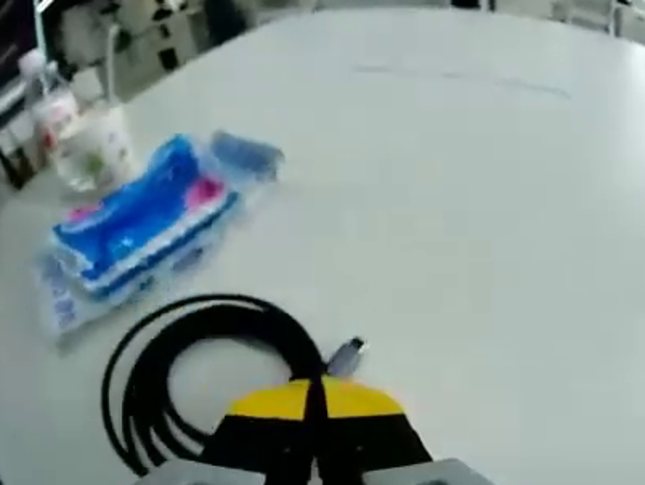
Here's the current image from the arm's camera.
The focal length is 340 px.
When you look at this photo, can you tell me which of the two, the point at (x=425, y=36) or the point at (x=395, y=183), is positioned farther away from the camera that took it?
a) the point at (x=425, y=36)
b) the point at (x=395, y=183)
a)
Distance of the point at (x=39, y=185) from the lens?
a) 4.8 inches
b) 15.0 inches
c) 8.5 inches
b)
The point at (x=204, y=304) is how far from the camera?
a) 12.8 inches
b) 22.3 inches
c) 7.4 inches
c)
